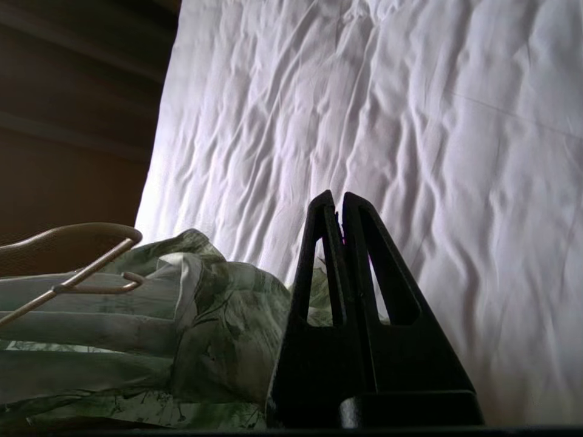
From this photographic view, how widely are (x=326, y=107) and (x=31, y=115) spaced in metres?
1.21

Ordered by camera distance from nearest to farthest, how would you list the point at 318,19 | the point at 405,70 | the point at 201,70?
the point at 405,70 → the point at 318,19 → the point at 201,70

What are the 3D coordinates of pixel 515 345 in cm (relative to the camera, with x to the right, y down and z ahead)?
(19.3, 10.9, 32.3)

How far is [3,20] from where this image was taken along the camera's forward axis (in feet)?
3.93

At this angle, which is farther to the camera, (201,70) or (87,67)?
(87,67)

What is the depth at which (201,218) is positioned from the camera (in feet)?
2.30

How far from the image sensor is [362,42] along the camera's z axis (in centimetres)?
49.6

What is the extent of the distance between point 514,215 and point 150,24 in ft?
4.88

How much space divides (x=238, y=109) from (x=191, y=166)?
157 millimetres

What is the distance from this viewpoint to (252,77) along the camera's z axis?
67.4 centimetres

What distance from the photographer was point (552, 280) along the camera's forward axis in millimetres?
307

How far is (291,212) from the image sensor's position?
0.55 metres

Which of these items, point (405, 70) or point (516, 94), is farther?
point (405, 70)

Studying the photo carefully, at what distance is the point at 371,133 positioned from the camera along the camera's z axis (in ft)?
1.53

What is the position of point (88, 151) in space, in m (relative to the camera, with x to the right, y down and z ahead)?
(-0.730, -0.242, 1.439)

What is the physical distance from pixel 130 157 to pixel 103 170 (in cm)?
10.9

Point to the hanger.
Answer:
(67, 287)

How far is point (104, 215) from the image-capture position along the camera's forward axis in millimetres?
1526
